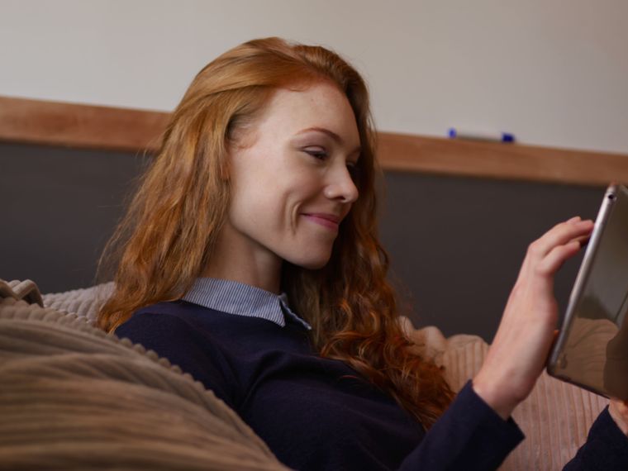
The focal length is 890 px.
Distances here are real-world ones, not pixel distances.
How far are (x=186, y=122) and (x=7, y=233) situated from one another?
0.53 meters

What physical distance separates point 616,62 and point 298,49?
3.19 feet

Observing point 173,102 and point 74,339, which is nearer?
point 74,339

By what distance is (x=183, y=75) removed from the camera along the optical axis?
170cm

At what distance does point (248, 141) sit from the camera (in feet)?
3.90

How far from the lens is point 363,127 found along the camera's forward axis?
1.32m

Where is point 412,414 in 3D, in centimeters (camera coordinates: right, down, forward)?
(13, 23, 114)

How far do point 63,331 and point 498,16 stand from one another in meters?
1.43

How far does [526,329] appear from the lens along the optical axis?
30.6 inches

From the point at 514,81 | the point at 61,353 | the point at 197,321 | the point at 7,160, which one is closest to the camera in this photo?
the point at 61,353

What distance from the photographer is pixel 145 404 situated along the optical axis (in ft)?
2.07

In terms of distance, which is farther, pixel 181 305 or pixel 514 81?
pixel 514 81

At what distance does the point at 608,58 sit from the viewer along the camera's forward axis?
6.41ft

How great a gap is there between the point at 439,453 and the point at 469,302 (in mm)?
1106

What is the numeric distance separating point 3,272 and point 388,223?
0.73m

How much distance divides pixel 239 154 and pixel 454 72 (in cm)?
80

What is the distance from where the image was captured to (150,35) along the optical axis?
1.68 metres

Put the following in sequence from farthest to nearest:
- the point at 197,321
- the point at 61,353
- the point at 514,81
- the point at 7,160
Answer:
1. the point at 514,81
2. the point at 7,160
3. the point at 197,321
4. the point at 61,353

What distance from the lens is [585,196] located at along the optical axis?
6.29 ft

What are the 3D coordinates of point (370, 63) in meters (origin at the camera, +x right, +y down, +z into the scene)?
(0.11, -0.35, 1.80)

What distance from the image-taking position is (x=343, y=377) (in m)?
1.10

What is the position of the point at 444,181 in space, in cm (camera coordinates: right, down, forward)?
(27, -11, 183)

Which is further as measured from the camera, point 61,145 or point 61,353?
point 61,145
